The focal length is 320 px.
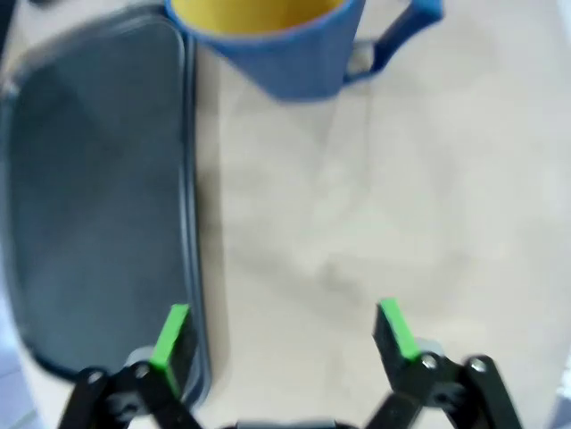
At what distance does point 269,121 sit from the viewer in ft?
0.684

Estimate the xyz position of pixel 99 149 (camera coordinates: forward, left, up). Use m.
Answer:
(0.231, 0.152, 0.057)

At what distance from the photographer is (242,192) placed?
0.708 ft

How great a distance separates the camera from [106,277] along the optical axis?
239mm

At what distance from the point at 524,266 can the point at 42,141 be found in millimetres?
424

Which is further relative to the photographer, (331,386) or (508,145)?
(331,386)

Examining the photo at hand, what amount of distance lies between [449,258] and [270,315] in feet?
0.418

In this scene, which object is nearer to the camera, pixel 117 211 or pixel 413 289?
pixel 413 289

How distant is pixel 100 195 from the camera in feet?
0.768

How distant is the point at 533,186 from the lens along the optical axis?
0.179 metres

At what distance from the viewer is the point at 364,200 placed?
0.202 metres

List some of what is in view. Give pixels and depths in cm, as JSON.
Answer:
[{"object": "blue mug", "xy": [294, 46], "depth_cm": 9.5}]

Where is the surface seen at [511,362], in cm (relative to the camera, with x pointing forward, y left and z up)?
(18.8, -17.4, -11.0)

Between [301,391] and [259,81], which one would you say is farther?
[301,391]

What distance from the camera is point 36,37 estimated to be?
0.808 ft

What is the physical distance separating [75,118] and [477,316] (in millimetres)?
359

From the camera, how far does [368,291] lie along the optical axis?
0.206 m

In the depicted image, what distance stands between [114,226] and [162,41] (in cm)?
15.1
